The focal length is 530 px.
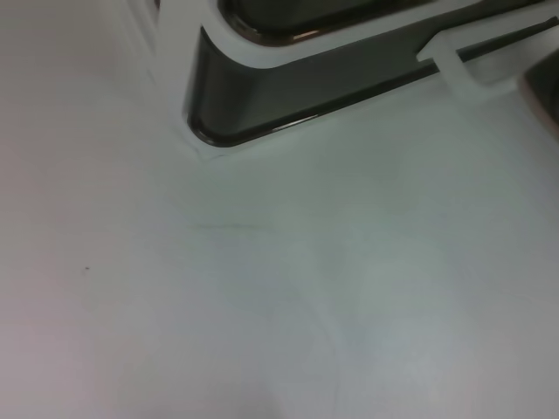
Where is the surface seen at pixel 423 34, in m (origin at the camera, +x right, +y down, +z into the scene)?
(0.060, -0.076, 0.225)

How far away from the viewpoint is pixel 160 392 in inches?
9.95

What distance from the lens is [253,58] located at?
172 mm

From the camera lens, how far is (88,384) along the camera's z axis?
0.25m

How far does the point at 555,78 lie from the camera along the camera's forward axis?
0.238ft

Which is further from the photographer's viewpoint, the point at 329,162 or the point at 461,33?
the point at 329,162

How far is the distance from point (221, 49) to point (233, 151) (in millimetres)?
97

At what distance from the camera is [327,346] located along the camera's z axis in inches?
10.56

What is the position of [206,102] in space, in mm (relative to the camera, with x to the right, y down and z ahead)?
(-29, -46, 219)

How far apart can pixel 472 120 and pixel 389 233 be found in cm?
7.9

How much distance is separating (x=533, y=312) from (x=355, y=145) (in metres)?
0.13

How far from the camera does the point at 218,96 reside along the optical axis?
210 mm

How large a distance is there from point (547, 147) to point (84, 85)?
248 mm

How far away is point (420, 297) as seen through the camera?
10.94 inches

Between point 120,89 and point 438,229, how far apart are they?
17.7cm

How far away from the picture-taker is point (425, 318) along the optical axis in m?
0.28

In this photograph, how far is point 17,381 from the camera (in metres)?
0.24

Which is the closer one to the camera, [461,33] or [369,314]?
[461,33]

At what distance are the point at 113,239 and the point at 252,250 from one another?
0.221 ft

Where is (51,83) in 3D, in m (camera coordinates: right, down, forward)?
(-0.109, -0.064, 0.259)
